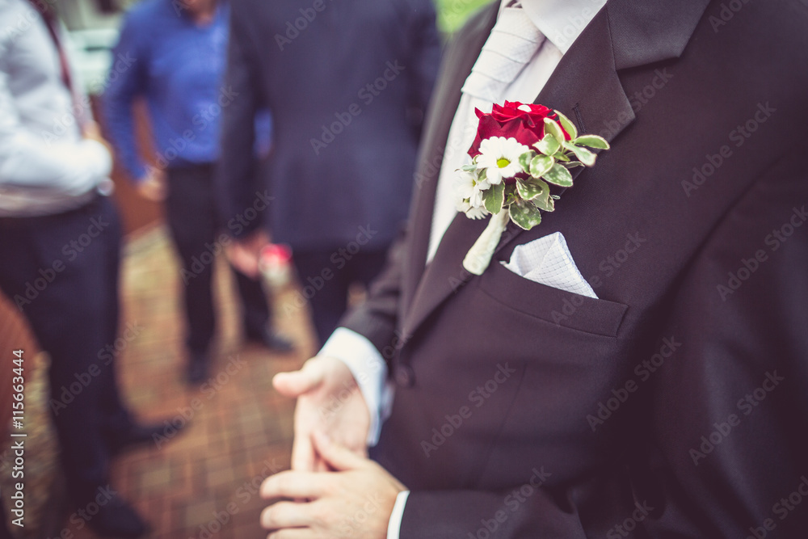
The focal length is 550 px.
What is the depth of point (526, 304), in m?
0.460
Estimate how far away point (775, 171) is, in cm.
38.3
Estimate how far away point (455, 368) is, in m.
0.524
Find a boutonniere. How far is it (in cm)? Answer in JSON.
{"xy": [518, 170], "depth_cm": 41.5}
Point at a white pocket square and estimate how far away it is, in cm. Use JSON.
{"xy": [549, 265], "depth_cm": 44.4}
